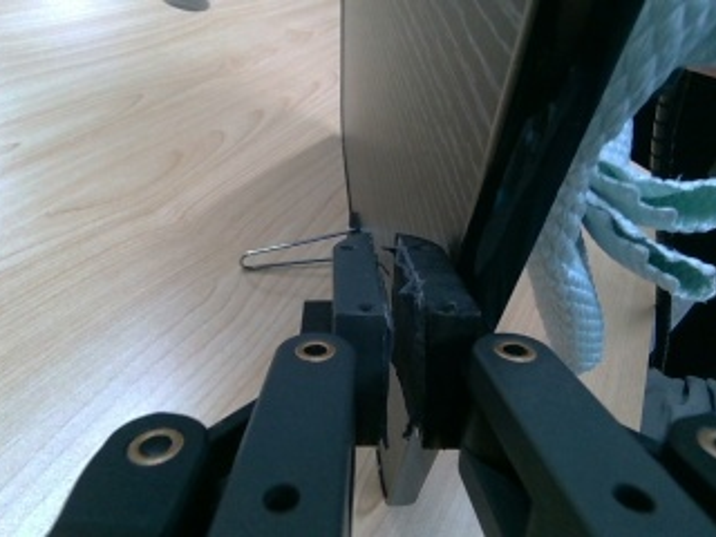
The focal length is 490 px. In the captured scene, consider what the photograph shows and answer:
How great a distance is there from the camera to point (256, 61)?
43.7 cm

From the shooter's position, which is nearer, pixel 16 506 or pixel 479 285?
pixel 479 285

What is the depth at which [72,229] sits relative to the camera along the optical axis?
26.0 cm

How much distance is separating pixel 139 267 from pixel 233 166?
11.0 cm

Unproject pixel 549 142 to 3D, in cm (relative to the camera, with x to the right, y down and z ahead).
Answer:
(2.7, -1.8, 7.0)

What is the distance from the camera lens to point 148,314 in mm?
245

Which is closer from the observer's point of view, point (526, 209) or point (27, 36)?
point (526, 209)

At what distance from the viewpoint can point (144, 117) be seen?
33.8 cm

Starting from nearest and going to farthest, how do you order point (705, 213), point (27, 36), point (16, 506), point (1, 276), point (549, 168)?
1. point (549, 168)
2. point (705, 213)
3. point (16, 506)
4. point (1, 276)
5. point (27, 36)

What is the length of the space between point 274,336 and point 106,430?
9.2cm

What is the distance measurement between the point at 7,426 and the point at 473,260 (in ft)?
0.673

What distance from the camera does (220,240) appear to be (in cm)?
29.2

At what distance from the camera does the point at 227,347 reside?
249mm

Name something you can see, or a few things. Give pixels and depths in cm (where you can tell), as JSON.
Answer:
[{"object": "thin wire stand", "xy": [287, 253]}, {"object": "cloth", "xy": [634, 202], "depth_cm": 11.6}]

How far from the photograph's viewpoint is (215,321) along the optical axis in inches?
10.09

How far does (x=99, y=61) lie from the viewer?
359mm

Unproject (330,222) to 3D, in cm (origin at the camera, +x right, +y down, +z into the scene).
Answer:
(-2.0, -3.2, 33.6)

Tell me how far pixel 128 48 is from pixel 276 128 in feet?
0.454
